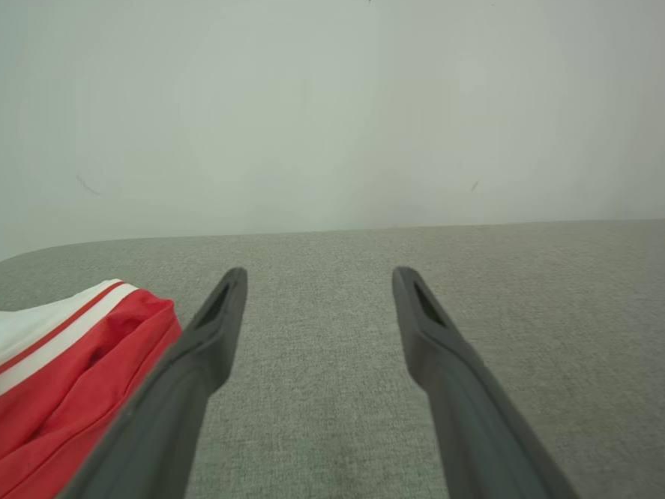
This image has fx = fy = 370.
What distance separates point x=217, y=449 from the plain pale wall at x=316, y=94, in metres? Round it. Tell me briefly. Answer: The straight-line distance between point x=217, y=449 and the plain pale wall at x=316, y=94 is 0.42 m.
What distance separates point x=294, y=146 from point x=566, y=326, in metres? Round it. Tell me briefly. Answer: The straight-line distance between point x=294, y=146 and point x=566, y=326 is 0.37 m.
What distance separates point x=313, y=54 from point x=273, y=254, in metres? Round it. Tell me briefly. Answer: The straight-line distance between point x=313, y=54 and point x=273, y=254 is 0.27 m.
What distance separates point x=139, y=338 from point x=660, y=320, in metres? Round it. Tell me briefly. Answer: The straight-line distance between point x=139, y=338 and point x=660, y=320 is 0.32 m.
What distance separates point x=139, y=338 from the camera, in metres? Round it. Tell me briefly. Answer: The distance from the camera to point x=139, y=338 is 0.19 m.
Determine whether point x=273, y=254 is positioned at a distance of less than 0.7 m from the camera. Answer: Yes
